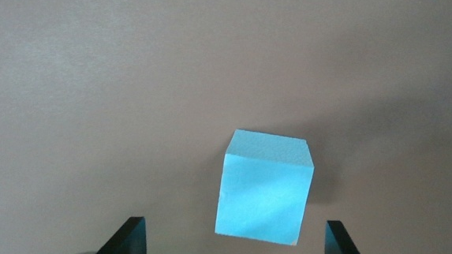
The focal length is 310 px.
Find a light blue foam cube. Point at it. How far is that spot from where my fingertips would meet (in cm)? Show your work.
Where the fingertips would meet: at (235, 234), depth ≈ 16.4 cm
Light blue foam cube: at (267, 167), depth ≈ 19.8 cm
Forward = object depth − fingertip depth = 19.8 − 16.4 = 3.4 cm
Right of the fingertips ≈ 1.8 cm
Down from the fingertips ≈ -3.1 cm
Total distance = √(forward² + right² + down²) = √(3.4² + 1.8² + (-3.1)²) = 4.9 cm
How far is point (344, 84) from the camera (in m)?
0.241
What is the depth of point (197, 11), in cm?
22.7
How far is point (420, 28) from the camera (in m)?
0.229
